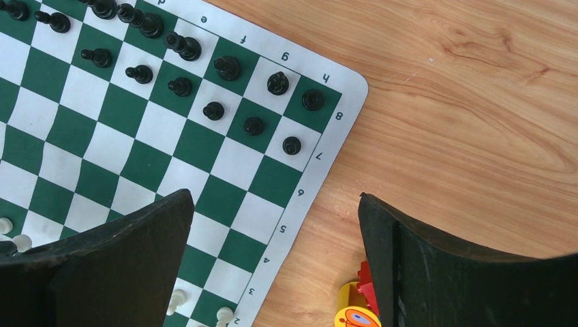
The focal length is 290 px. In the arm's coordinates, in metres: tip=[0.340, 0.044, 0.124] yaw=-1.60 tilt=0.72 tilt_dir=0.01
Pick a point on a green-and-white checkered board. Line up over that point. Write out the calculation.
Green-and-white checkered board: pixel (109, 142)
Where the gripper would land: (285, 163)
Offset right in the image ≈ -0.159 m
Offset up in the image ≈ 0.018 m
Image right, in the arm's axes = (cos(yaw), sin(yaw)) = (cos(-1.60), sin(-1.60)) = (-0.029, -1.000)
Image up, in the arm's axes = (-sin(yaw), cos(yaw)) = (1.000, -0.029)
Move = offset right * image right + offset up * image up = -0.159 * (-0.029, -1.000) + 0.018 * (1.000, -0.029) = (0.023, 0.158) m
Target = tip + move = (0.340, 0.044) + (0.023, 0.158) = (0.363, 0.202) m
Length of the move = sqrt(0.023^2 + 0.158^2) = 0.160 m
Lined up to begin with (within 0.02 m)? 0.160 >= 0.02, so no
